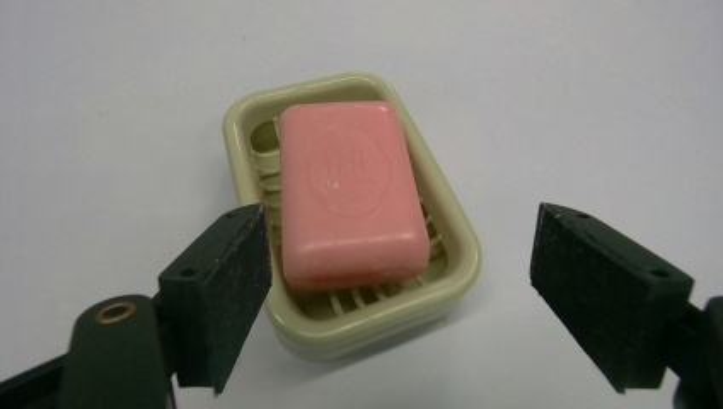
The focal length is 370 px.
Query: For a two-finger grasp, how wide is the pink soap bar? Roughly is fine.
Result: roughly 2 in
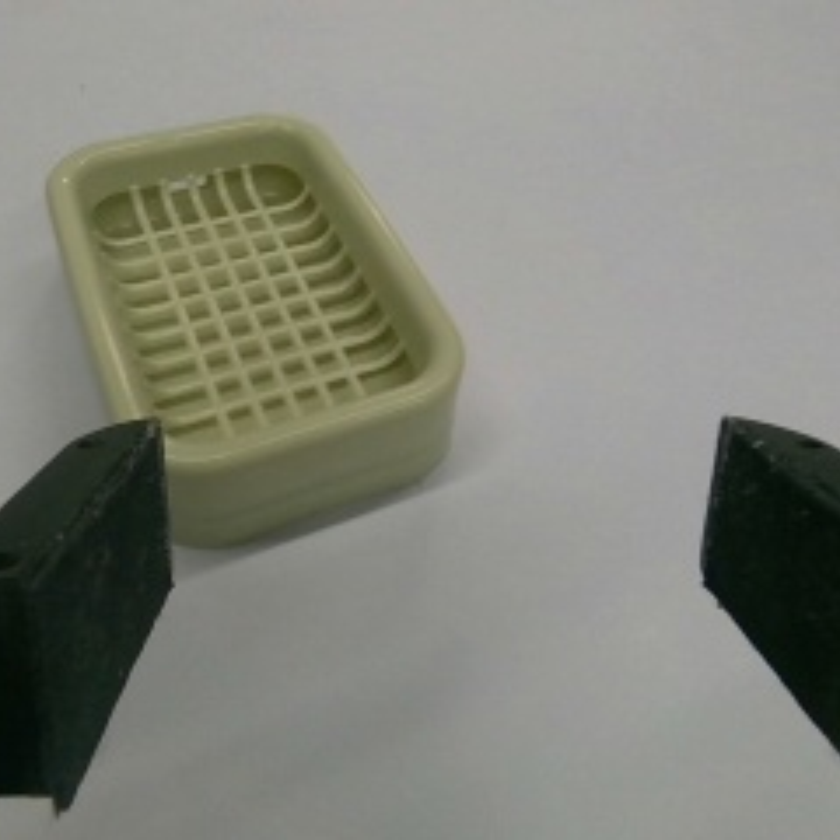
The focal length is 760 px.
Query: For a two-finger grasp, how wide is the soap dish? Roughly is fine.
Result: roughly 3 in
